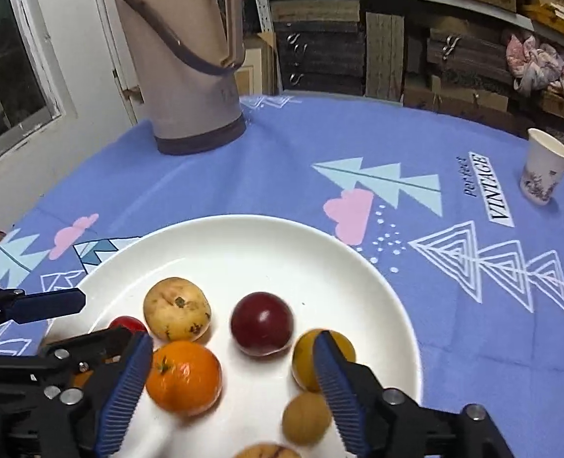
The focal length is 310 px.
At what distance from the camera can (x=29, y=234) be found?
323mm

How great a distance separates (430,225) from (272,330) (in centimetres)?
20.6

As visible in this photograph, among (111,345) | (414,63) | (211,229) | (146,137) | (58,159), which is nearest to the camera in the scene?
(111,345)

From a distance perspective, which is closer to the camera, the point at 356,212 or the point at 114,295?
the point at 114,295

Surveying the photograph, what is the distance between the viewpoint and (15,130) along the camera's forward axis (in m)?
0.895

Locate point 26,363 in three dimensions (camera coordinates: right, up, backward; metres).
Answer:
(-0.102, -0.053, -0.082)

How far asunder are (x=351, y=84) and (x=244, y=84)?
0.473 metres

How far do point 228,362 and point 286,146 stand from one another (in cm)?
31.7

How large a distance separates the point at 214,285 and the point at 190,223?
57 mm

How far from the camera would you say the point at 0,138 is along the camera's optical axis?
832mm

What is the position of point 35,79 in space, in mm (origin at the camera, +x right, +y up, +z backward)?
(-1058, 736, -917)

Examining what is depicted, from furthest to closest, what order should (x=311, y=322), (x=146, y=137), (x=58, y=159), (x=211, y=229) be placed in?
1. (x=58, y=159)
2. (x=146, y=137)
3. (x=211, y=229)
4. (x=311, y=322)

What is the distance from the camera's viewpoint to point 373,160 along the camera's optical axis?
382 mm

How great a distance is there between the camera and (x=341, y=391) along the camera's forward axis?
0.280 feet

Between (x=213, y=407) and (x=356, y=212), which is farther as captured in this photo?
(x=356, y=212)

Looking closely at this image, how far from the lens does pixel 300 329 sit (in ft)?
0.658

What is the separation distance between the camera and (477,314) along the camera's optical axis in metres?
0.203

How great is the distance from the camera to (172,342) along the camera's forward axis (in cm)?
16.9

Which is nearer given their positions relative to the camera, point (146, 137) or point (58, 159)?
point (146, 137)

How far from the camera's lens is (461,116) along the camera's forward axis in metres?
1.046

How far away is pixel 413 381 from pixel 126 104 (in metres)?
1.642

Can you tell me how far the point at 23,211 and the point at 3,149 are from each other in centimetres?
30.6

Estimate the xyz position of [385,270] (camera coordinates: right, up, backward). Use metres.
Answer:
(0.089, -0.033, -0.245)
